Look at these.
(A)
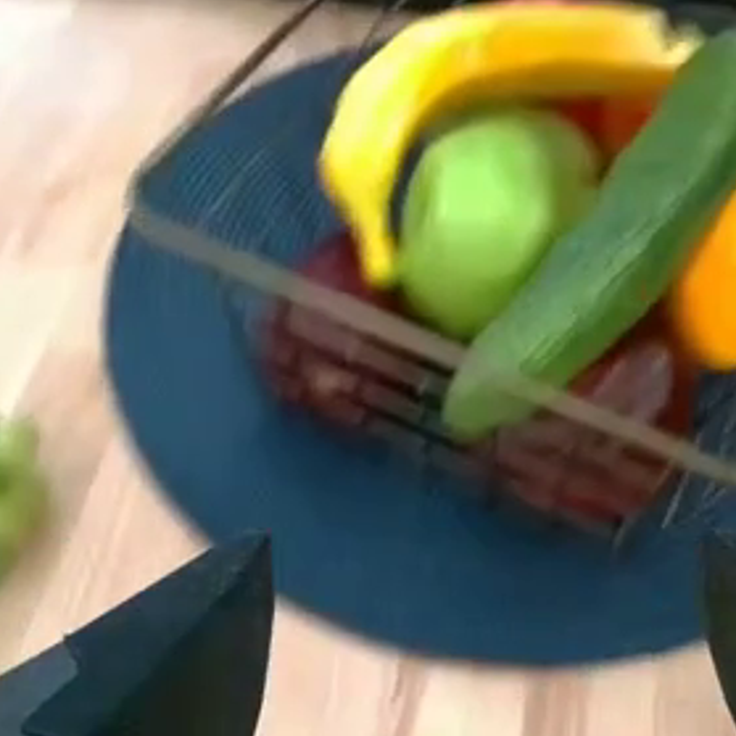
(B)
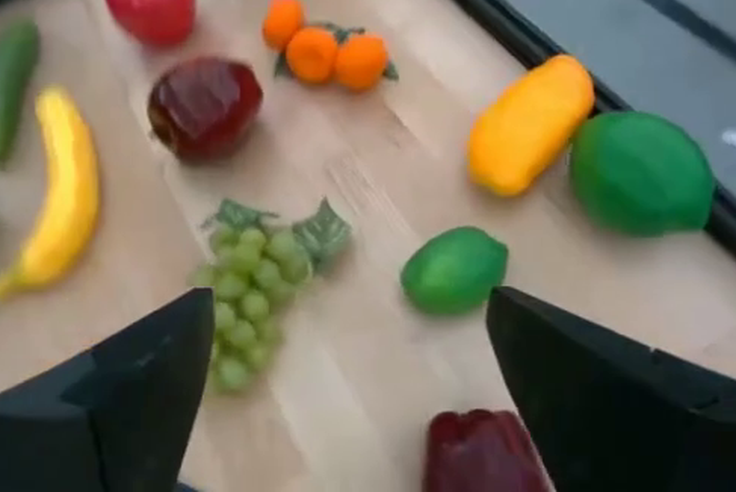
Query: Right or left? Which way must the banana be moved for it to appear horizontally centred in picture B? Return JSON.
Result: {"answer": "right"}
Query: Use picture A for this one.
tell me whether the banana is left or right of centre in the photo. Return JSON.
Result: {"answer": "right"}
